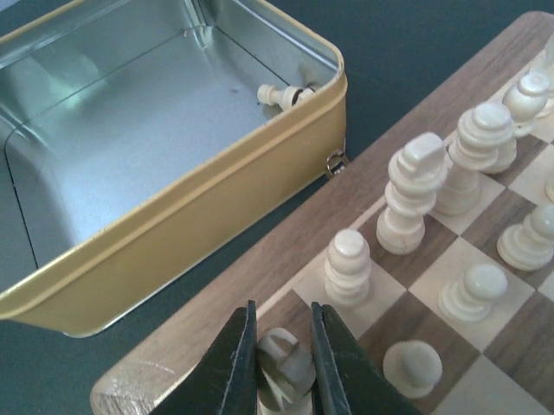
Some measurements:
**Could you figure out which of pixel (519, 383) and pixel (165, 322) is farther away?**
Pixel (165, 322).

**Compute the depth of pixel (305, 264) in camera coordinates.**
Approx. 136 mm.

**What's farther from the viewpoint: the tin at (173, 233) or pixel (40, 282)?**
The tin at (173, 233).

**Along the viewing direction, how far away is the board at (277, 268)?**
Approx. 137 mm.

